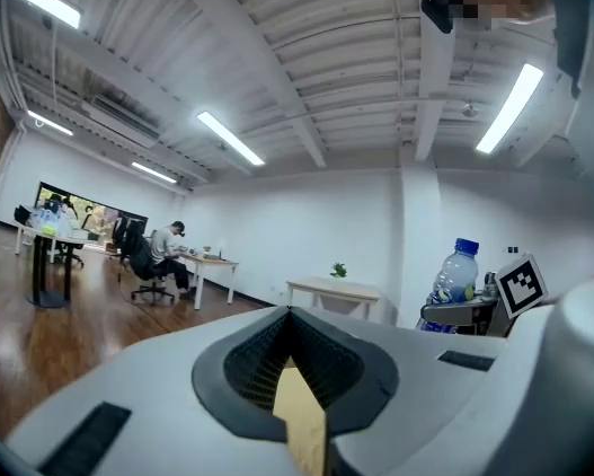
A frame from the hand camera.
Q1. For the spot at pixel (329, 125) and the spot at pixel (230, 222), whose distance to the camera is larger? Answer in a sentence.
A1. That's the spot at pixel (230, 222).

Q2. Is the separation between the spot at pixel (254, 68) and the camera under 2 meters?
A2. yes

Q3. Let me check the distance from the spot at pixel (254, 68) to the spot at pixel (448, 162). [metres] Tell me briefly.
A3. roughly 2.80 meters

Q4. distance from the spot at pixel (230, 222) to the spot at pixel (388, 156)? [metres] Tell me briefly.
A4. About 3.31 meters.

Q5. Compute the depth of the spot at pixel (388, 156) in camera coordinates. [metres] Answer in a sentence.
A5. It's roughly 2.30 meters from the lens.

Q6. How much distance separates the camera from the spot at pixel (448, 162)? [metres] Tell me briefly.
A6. Roughly 1.89 meters from the viewpoint.

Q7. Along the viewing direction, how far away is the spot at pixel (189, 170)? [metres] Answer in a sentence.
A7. It's 3.59 meters away.

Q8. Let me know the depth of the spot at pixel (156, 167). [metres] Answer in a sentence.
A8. The depth is 3.64 meters.

